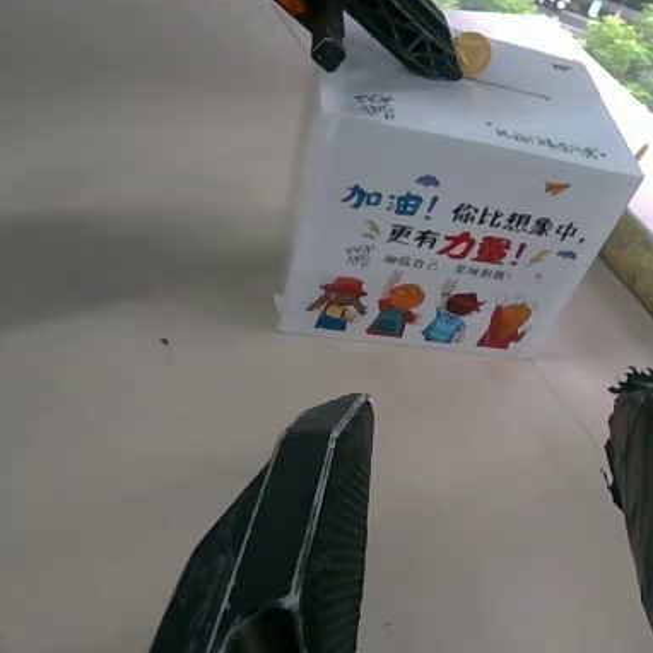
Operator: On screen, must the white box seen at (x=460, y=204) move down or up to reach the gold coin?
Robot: up
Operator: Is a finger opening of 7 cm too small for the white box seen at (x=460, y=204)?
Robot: yep
